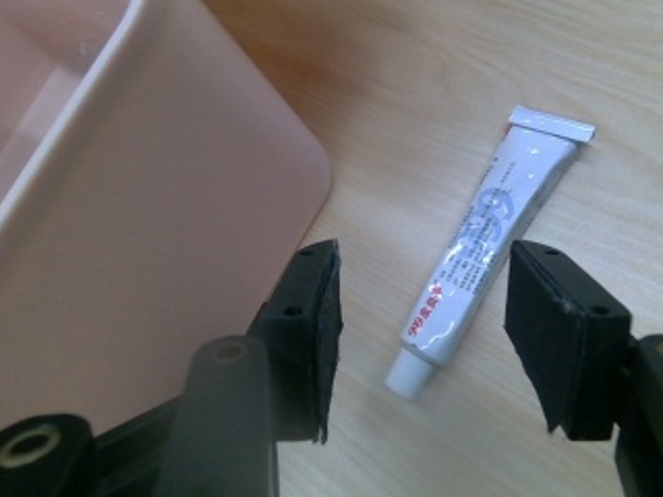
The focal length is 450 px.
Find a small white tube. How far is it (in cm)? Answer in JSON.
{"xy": [485, 253], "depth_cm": 17.4}
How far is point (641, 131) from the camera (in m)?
0.18
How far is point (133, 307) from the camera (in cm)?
14.0
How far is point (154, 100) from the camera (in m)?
0.12
